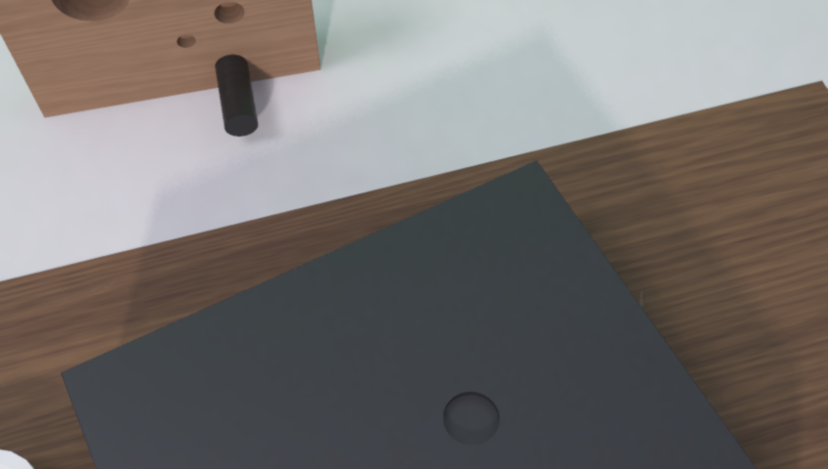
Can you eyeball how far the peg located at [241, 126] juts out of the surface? ~3.6 cm.
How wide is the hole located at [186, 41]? ~0.8 cm.
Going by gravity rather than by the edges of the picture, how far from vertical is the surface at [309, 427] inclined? ~90°.
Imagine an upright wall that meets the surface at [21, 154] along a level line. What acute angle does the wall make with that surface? ~90°.
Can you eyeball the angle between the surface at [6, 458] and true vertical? ~89°.
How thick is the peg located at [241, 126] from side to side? ~1.5 cm.
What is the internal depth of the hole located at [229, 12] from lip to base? ~1.0 cm.
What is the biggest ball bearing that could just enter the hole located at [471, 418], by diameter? ~1.9 cm.
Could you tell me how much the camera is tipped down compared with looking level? ~59°.
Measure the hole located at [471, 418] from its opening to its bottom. ~0.3 cm.
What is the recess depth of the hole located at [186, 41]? ~0.6 cm.
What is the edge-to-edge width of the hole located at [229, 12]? ~1.3 cm.
